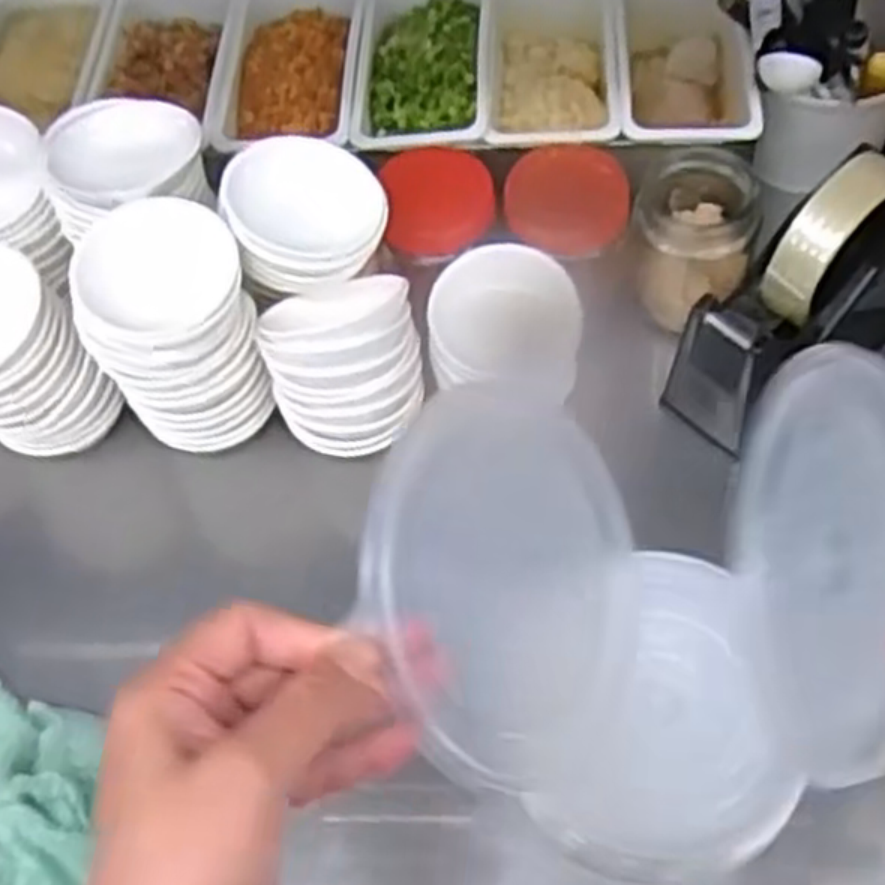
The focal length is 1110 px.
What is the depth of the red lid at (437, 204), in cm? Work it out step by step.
Edges: (388, 202), (495, 202)
Real span ≈ 5.5 cm
Span in pixels = 495 - 388 = 107 px
Depth = focal length · real span / span in pixels = 1110 · 5.5 / 107 = 57.1 cm
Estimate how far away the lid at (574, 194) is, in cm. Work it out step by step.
Edges: (502, 201), (631, 201)
Real span ≈ 6.7 cm
Span in pixels = 631 - 502 = 129 px
Depth = focal length · real span / span in pixels = 1110 · 6.7 / 129 = 57.7 cm
